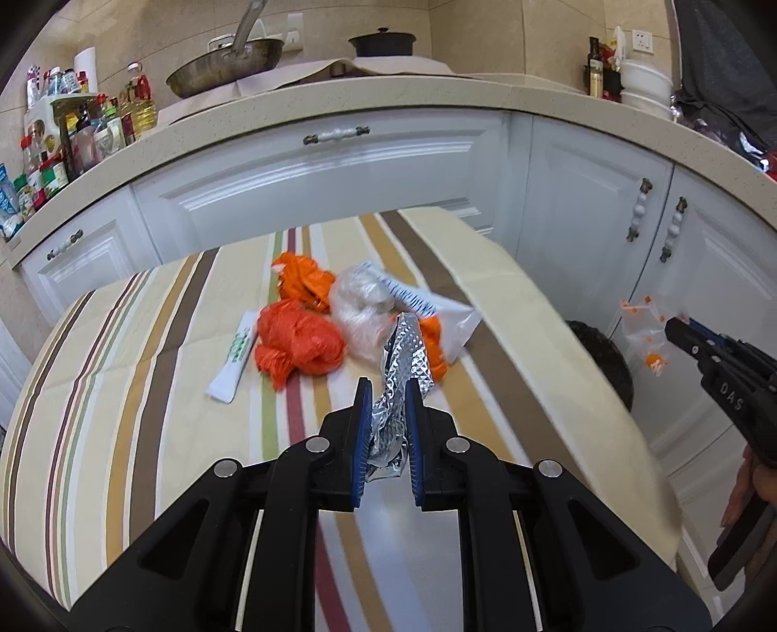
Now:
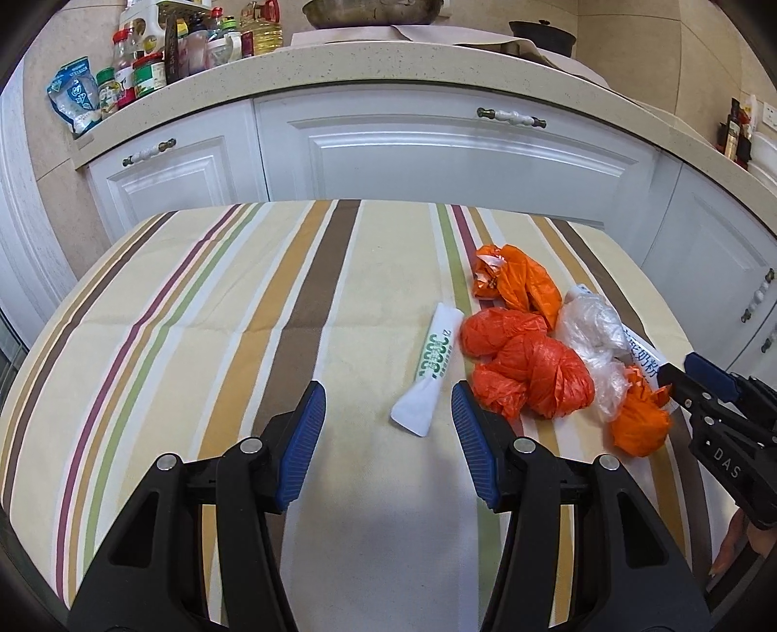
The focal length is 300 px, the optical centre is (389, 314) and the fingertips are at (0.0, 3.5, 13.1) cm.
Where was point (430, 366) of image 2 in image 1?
[231, 355]
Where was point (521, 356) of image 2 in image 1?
[274, 330]
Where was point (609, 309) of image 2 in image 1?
[367, 274]
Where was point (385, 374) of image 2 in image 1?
[213, 367]
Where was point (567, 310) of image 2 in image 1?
[333, 287]
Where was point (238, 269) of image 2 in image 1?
[135, 322]
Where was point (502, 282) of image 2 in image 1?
[285, 281]
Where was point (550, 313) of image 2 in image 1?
[323, 293]
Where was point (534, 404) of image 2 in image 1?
[292, 363]
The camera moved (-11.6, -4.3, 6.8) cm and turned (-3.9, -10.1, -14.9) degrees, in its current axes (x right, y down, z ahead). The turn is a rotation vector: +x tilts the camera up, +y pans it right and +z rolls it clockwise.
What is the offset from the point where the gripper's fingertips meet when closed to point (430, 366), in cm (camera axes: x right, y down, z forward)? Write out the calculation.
Same point in image 1: (231, 355)
Lens distortion: too large to triangulate
Estimated depth ~ 17.5 cm
Right of the camera = (x - centre x) * depth / focal length = (430 - 389) * 17.5 / 300 = 2.4 cm
Down from the camera = (y - centre y) * depth / focal length = (366 - 314) * 17.5 / 300 = 3.0 cm
Offset = (right, down, depth) - fingertips = (2.4, 3.0, 17.5) - (0.0, 3.5, 13.1) = (2.4, -0.5, 4.4) cm
Would closing now pinch that exact spot? no
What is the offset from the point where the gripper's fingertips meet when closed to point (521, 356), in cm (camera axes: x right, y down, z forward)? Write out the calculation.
Same point in image 1: (274, 330)
Lens distortion: too large to triangulate
Estimated depth ~ 14.9 cm
Right of the camera ~ 7.1 cm
Down from the camera ~ 2.2 cm
Offset = (right, down, depth) - fingertips = (7.1, 2.2, 14.9) - (0.0, 3.5, 13.1) = (7.1, -1.3, 1.8) cm
Would closing now pinch that exact spot? no
